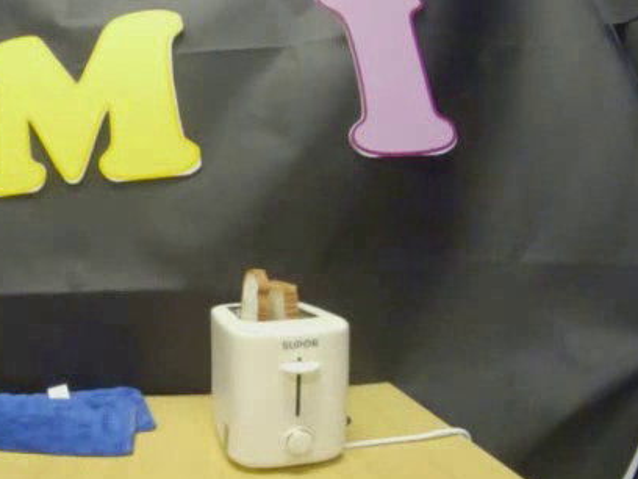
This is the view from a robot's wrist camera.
Between the cloth at column 22, row 418 and point column 490, row 111, which is further from where the shot was taken?
=> Point column 490, row 111
Let me know the depth of point column 83, row 443. A rough figure will do.
=> 47 cm
Length of the straight line joining point column 430, row 193 and the cloth at column 22, row 418? A rough figure will do.
=> 64 cm
Along the viewing direction, how far away is point column 230, row 85? A rough figure will do.
=> 69 cm
Need depth of point column 5, row 94 from the camera. A rough figure will do.
=> 67 cm
Estimate the real-world distance between point column 41, row 251 and point column 5, row 94. A rough figure will do.
=> 32 cm
Distance of point column 41, row 251 from camera < 40 cm?
=> No
